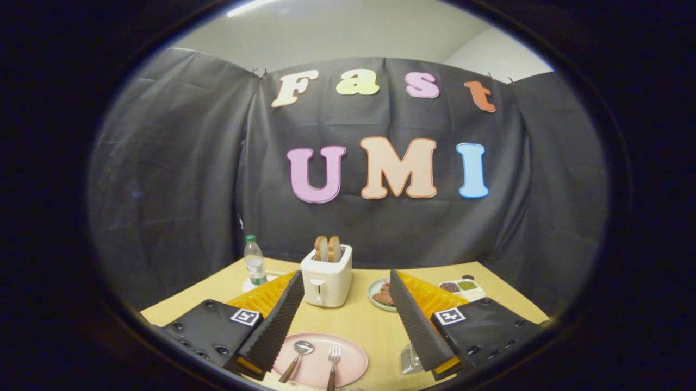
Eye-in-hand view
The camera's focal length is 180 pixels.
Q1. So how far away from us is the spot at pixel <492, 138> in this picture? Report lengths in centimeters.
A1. Roughly 66.5 centimetres

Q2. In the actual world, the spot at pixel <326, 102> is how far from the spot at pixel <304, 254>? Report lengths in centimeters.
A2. Roughly 91.7 centimetres

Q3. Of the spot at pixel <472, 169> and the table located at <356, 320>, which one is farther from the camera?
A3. The spot at pixel <472, 169>

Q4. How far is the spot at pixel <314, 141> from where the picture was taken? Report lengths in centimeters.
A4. Roughly 81.5 centimetres

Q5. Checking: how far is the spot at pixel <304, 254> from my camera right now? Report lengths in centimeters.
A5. Roughly 85.3 centimetres

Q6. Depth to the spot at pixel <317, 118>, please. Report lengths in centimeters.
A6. Roughly 80.5 centimetres

